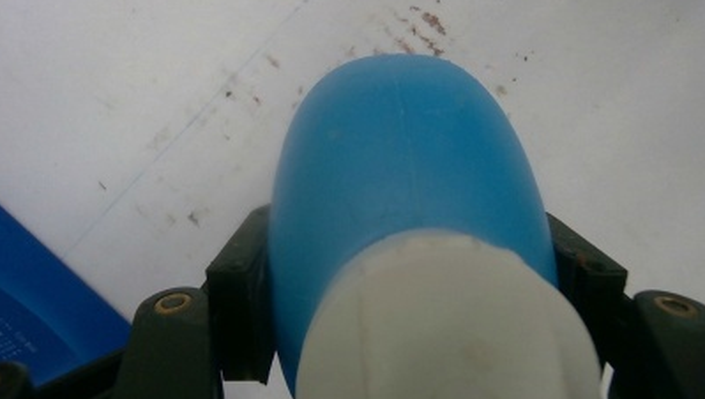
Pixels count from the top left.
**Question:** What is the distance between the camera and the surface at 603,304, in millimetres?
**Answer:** About 75 millimetres

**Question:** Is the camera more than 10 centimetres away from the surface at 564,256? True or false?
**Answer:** False

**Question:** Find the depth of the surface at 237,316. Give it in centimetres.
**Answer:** About 7.4 centimetres

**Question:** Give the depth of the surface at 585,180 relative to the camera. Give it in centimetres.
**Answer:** About 22.3 centimetres

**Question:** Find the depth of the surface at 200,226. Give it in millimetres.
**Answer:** About 231 millimetres

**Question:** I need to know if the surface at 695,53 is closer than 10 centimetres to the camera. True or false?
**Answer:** False

